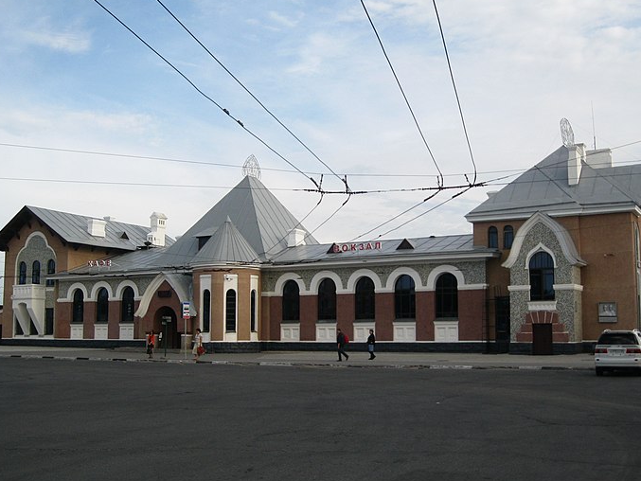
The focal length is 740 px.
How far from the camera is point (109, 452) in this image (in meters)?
10.7

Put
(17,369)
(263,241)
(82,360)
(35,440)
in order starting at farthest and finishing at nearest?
(263,241)
(82,360)
(17,369)
(35,440)

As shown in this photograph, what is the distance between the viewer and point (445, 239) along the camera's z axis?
144ft

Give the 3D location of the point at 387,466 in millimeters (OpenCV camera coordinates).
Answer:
(838, 2811, 9300)

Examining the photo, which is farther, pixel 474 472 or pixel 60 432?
pixel 60 432

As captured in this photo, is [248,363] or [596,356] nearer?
[596,356]

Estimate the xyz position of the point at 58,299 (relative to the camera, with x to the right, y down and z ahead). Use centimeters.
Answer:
(-1855, 418, 5317)

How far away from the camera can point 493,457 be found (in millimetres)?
9806

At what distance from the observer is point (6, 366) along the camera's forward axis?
31448mm

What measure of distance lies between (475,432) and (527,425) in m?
1.24

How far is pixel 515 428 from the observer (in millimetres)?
12376

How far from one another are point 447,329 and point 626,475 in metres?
31.7

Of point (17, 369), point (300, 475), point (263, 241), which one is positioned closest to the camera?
point (300, 475)

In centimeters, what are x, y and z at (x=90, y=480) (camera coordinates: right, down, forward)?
(-267, 278, 875)

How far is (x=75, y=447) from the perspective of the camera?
1111 cm

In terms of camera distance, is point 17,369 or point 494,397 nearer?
point 494,397

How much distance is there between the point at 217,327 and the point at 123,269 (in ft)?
38.7

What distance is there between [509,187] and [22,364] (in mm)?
26730

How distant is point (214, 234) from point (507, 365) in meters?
22.0

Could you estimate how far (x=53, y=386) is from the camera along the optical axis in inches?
852

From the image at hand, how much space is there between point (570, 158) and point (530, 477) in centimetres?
3433

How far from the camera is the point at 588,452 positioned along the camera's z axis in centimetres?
1012

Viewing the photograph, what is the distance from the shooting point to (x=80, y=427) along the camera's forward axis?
520 inches
